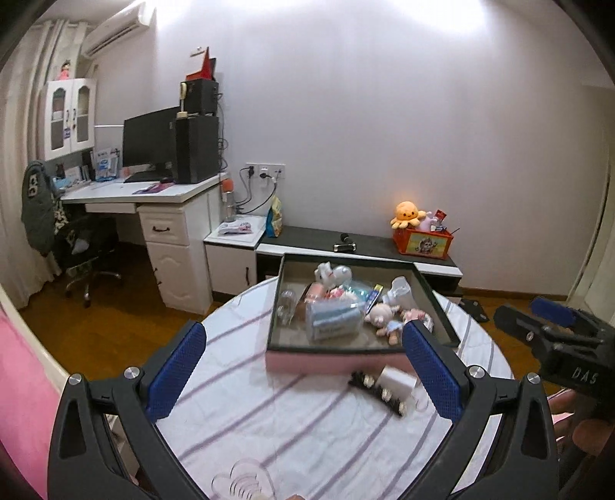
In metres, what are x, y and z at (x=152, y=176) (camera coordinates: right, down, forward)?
(-0.981, -0.505, 1.275)

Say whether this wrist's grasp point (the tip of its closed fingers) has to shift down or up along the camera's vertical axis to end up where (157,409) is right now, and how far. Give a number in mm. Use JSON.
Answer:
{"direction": "down", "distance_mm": 19}

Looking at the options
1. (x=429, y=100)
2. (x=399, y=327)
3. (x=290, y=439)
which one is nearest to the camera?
(x=290, y=439)

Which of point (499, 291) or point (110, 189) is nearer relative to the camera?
point (110, 189)

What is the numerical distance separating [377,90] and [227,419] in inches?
59.97

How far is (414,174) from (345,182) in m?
0.442

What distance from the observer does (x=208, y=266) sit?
4.294ft

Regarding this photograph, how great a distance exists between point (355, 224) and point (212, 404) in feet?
4.538

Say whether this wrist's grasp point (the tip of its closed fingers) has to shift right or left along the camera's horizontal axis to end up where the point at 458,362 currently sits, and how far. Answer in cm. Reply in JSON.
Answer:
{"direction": "right", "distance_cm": 5.9}

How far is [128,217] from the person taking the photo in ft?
5.520

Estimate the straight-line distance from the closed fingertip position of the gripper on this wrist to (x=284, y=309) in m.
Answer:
0.253

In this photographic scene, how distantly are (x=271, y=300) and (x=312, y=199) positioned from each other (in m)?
1.108

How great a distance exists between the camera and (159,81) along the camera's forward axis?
3.728ft

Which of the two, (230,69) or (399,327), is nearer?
(399,327)

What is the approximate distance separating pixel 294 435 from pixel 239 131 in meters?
1.495

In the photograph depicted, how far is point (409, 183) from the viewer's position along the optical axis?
1.320 m

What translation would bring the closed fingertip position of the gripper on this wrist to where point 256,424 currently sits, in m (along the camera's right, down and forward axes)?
(-0.053, 0.167, 0.093)

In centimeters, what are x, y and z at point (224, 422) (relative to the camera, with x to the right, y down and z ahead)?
(-9.2, 20.1, 21.8)

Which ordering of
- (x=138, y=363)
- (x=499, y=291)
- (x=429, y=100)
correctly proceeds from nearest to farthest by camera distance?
(x=138, y=363) < (x=429, y=100) < (x=499, y=291)

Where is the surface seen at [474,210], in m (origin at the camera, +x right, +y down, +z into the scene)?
(1.212, -0.301, 1.318)

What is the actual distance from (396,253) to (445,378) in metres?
1.338

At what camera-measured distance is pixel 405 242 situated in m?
1.288

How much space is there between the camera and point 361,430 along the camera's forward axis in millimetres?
221

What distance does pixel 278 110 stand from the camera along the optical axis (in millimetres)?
1213

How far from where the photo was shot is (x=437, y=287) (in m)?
1.213

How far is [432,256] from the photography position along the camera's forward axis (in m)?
1.290
